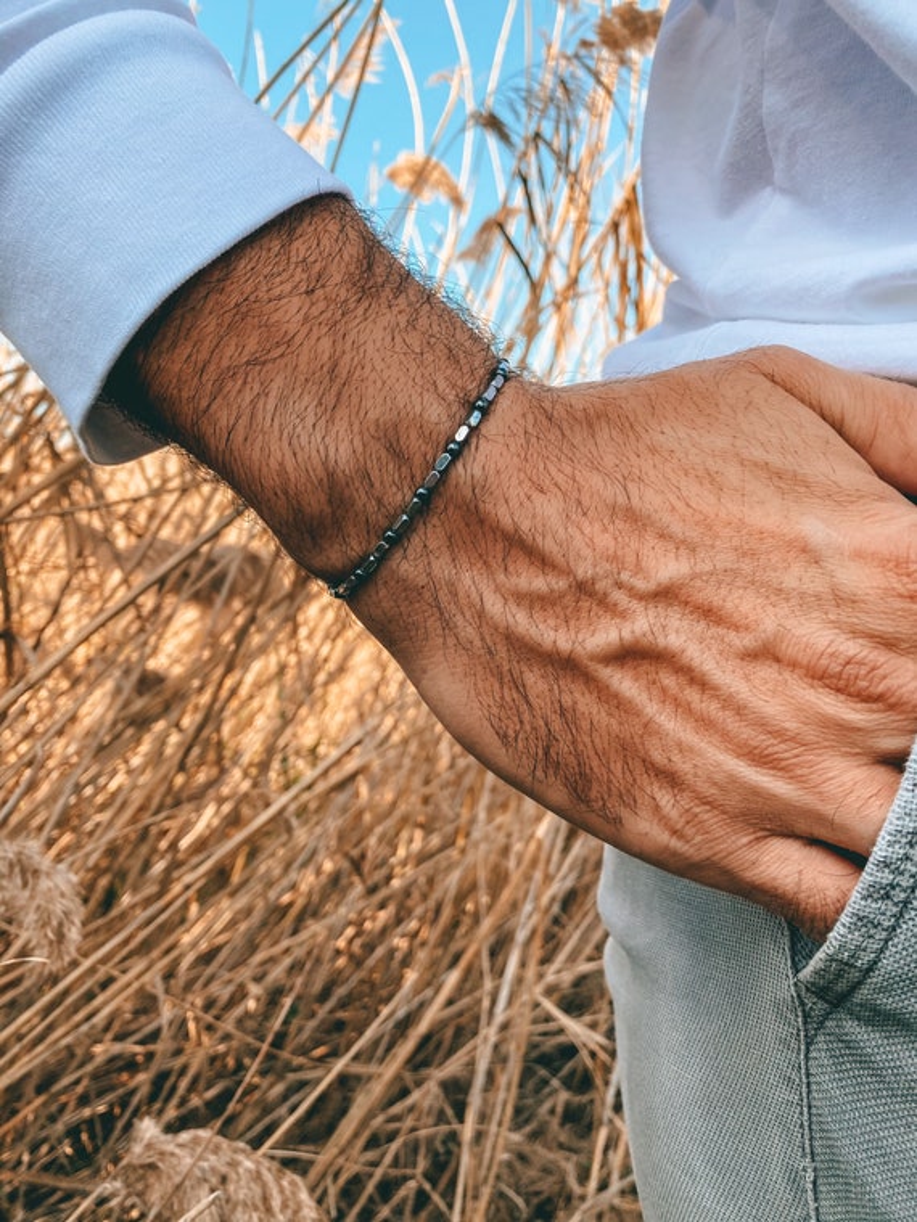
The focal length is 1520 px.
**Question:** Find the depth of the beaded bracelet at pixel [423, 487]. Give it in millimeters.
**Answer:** 331 millimeters

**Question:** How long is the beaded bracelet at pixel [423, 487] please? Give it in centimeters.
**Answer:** 6.3 centimeters

